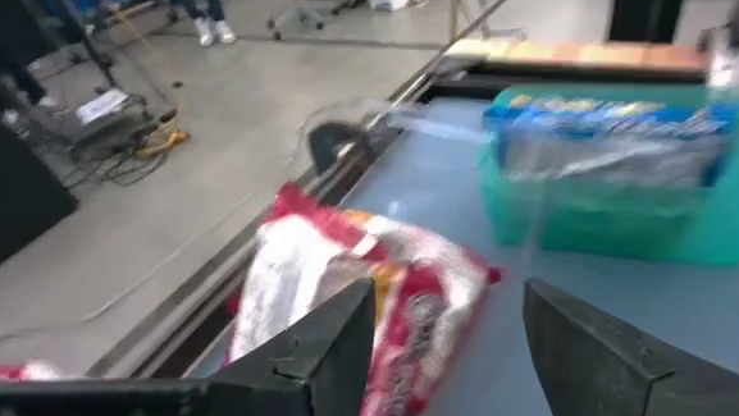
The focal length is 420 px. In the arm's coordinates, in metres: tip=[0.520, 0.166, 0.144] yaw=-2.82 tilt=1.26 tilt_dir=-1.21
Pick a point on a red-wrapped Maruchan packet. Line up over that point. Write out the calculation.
Red-wrapped Maruchan packet: at (327, 246)
Going straight down, the gripper lands: below the image
Offset right in the image ≈ -0.052 m
Offset up in the image ≈ 0.063 m
Image right, in the arm's axes = (cos(yaw), sin(yaw)) = (cos(-2.82), sin(-2.82)) = (-0.949, -0.316)
Image up, in the arm's axes = (-sin(yaw), cos(yaw)) = (0.316, -0.949)
Move = offset right × image right + offset up × image up = -0.052 × (-0.949, -0.316) + 0.063 × (0.316, -0.949) = (0.069, -0.043) m
Target = tip + move = (0.520, 0.166) + (0.069, -0.043) = (0.589, 0.123) m
Length of the move = √(0.069² + (-0.043)²) = 0.081 m
Lined up to begin with (within 0.02 m)? 0.081 ≥ 0.02, so no
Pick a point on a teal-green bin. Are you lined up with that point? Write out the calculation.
Teal-green bin: at (711, 225)
Going straight down, the gripper lands: below the image
Offset right in the image ≈ 0.158 m
Offset up in the image ≈ 0.118 m
Image right, in the arm's axes = (cos(yaw), sin(yaw)) = (cos(-2.82), sin(-2.82)) = (-0.949, -0.316)
Image up, in the arm's axes = (-sin(yaw), cos(yaw)) = (0.316, -0.949)
Move = offset right × image right + offset up × image up = 0.158 × (-0.949, -0.316) + 0.118 × (0.316, -0.949) = (-0.113, -0.162) m
Target = tip + move = (0.520, 0.166) + (-0.113, -0.162) = (0.407, 0.004) m
Length of the move = √((-0.113)² + (-0.162)²) = 0.198 m
Lined up (within 0.02 m)? 0.198 ≥ 0.02, so no
